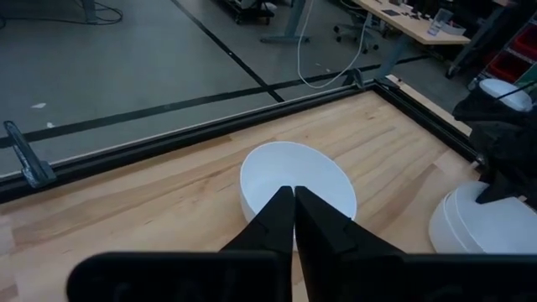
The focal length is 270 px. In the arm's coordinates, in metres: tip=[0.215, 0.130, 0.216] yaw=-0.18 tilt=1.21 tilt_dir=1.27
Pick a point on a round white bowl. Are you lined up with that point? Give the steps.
Round white bowl: at (282, 163)
Where the gripper would land, going straight down: below the image
Offset right in the image ≈ 0.064 m
Offset up in the image ≈ 0.223 m
Image right, in the arm's axes = (cos(yaw), sin(yaw)) = (cos(-0.18), sin(-0.18)) = (0.984, -0.179)
Image up, in the arm's axes = (-sin(yaw), cos(yaw)) = (0.179, 0.984)
Move = offset right · image right + offset up · image up = 0.064 · (0.984, -0.179) + 0.223 · (0.179, 0.984) = (0.103, 0.208) m
Target = tip + move = (0.215, 0.130) + (0.103, 0.208) = (0.318, 0.338) m
Distance to move = √(0.103² + 0.208²) = 0.232 m
Lined up (within 0.02 m)? 0.232 ≥ 0.02, so no
